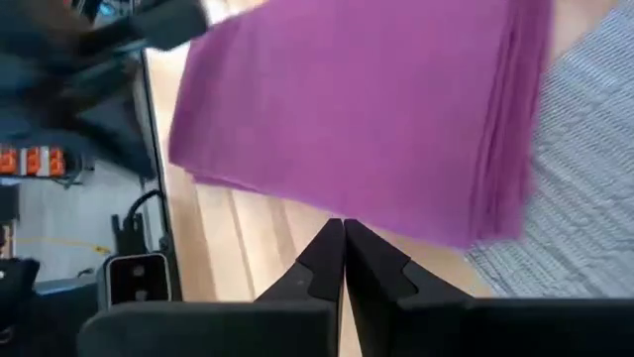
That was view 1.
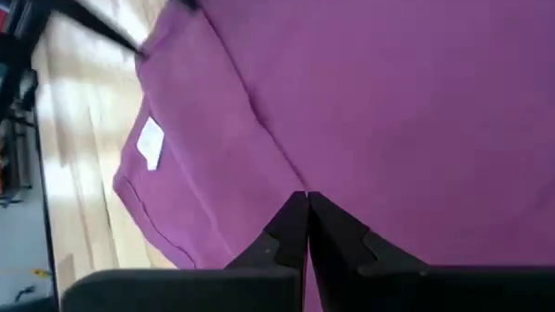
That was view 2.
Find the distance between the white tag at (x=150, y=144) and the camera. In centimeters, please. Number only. 22.2
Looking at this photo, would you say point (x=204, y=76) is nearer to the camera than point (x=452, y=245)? no
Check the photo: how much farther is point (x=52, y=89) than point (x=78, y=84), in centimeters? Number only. 5.1
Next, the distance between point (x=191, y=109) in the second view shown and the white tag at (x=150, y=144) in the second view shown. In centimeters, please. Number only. 5.3
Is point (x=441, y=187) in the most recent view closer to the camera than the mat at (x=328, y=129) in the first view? yes
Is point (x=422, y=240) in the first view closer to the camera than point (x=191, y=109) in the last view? yes
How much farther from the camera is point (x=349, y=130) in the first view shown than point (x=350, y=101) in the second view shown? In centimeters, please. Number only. 2.8
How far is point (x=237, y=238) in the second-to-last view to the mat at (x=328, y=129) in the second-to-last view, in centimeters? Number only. 10.2
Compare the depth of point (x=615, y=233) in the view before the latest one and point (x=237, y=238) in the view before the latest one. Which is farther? point (x=237, y=238) in the view before the latest one
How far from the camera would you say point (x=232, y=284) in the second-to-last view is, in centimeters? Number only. 21.9
